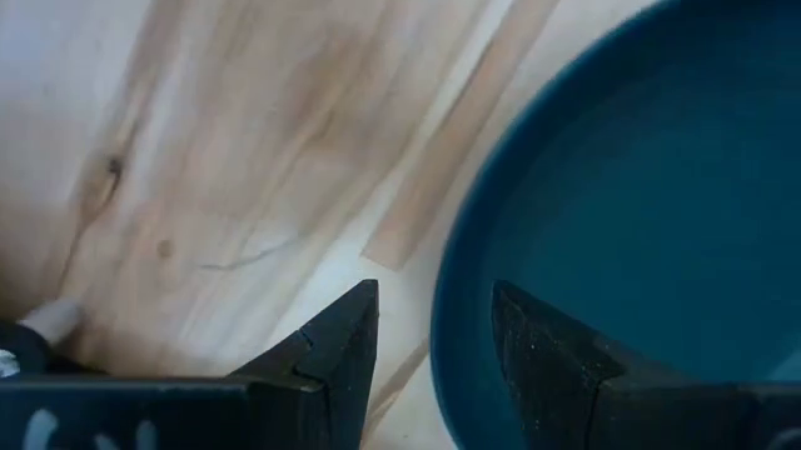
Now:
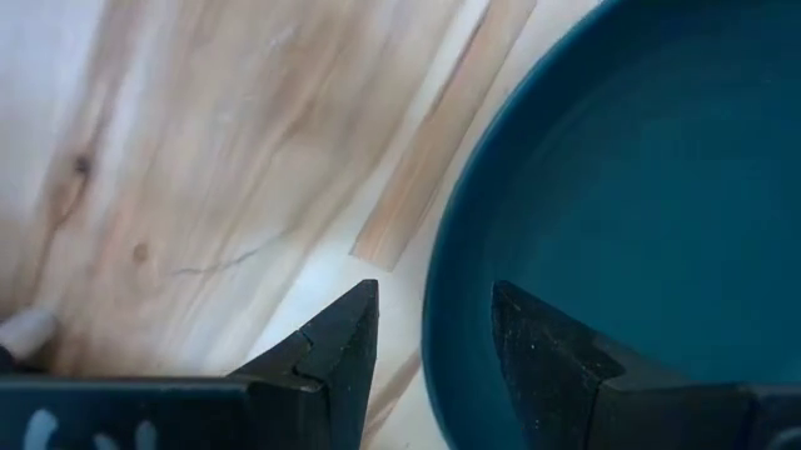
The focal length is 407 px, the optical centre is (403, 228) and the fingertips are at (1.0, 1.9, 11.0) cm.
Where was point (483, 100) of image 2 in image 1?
[489, 117]
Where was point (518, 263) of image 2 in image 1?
[522, 263]
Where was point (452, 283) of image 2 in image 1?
[458, 283]
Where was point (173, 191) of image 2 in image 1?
[201, 192]
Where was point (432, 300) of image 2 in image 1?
[440, 300]
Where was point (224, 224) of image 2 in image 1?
[246, 224]
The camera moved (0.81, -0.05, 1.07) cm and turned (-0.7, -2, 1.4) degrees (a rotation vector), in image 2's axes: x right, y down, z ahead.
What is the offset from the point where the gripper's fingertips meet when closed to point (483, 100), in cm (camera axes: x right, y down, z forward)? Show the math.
Match in image 1: (489, 117)
Lens distortion: small
Without the rotation = (489, 117) rotated by (0.7, 2, -1.4) degrees = (501, 108)
Disparity in x = 501 − 483 = 18 px
Pixels from centre = 501 − 403 = 98 px
Depth = (focal length × move right − pixels from centre × move ahead) ÷ disparity = (407 × 0.81 − 98 × 1.07) ÷ 18 = (329.67 − 104.86) ÷ 18 = 224.81 ÷ 18 = 12.5 cm
Right of the camera = (x − centre x) × depth ÷ focal length = (483 − 403) × 12.5 ÷ 407 = 2.5 cm
Down from the camera = (y − centre y) × depth ÷ focal length = (100 − 228) × 12.5 ÷ 407 = -3.9 cm
Offset = (right, down, depth) − fingertips = (2.5, -3.9, 12.5) − (1.0, 1.9, 11.0) = (1.5, -5.8, 1.5) cm
Between the fingers? no
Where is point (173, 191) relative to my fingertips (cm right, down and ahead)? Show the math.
Match in image 1: (201, 192)
Lens distortion: small
Without the rotation = (201, 192) rotated by (0.7, 2, -1.4) degrees = (217, 192)
Disparity in x = 217 − 173 = 44 px
Pixels from centre = 217 − 403 = -186 px
Depth = (focal length × move right − pixels from centre × move ahead) ÷ disparity = (407 × 0.81 − (-186) × 1.07) ÷ 44 = (329.67 − (-199.02)) ÷ 44 = 528.69 ÷ 44 = 12.0 cm
Right of the camera = (x − centre x) × depth ÷ focal length = (173 − 403) × 12.0 ÷ 407 = -6.8 cm
Down from the camera = (y − centre y) × depth ÷ focal length = (191 − 228) × 12.0 ÷ 407 = -1.1 cm
Offset = (right, down, depth) − fingertips = (-6.8, -1.1, 12.0) − (1.0, 1.9, 11.0) = (-7.8, -3.0, 1.0) cm
Between the fingers? no
